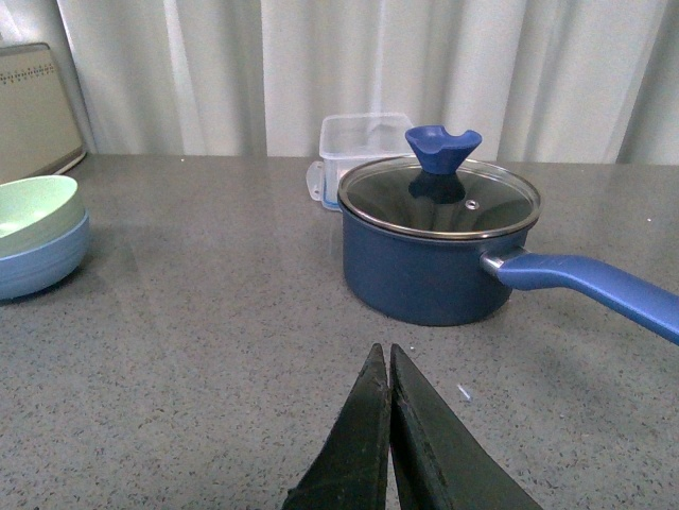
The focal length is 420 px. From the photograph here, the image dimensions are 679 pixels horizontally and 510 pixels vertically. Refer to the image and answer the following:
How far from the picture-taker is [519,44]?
62.8cm

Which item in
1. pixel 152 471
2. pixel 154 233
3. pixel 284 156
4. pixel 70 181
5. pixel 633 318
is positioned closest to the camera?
pixel 633 318

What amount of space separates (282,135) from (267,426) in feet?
1.823

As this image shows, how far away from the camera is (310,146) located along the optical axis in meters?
0.728

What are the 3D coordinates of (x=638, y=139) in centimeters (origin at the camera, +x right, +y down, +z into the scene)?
(51.5, -20.8, 72.4)

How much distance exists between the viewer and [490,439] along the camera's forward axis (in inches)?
10.14

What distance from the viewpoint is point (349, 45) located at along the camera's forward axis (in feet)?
2.138

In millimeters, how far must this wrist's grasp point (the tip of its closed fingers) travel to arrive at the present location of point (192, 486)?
190

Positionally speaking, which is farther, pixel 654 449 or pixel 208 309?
pixel 208 309

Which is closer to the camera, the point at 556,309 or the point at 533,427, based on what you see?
the point at 533,427

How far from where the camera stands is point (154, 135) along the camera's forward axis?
29.45 inches

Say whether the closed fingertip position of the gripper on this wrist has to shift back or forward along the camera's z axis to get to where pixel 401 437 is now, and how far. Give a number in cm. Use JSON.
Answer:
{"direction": "back", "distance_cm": 2.1}

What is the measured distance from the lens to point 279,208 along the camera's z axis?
0.549 m

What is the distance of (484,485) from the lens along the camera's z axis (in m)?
0.060

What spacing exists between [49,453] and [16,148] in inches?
19.61

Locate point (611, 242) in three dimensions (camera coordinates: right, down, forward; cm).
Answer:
(30.9, -2.0, 47.6)

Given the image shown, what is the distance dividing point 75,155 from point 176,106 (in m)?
0.186

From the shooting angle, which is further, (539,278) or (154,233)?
(154,233)

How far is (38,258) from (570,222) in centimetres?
56.5

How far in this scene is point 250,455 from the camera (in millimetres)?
249

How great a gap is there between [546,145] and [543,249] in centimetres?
33.1

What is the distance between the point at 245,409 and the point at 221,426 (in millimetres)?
18

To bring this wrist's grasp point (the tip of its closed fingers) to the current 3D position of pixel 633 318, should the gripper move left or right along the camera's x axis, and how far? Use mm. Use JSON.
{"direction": "right", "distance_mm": 146}

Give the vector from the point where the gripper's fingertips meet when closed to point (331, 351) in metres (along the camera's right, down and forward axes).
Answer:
(-0.014, 0.047, 0.223)

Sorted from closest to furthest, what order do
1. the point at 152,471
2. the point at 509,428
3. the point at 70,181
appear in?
the point at 152,471
the point at 509,428
the point at 70,181

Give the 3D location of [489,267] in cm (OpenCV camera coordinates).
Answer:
(10.7, 0.5, 30.1)

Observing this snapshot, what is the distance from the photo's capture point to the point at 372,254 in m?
0.333
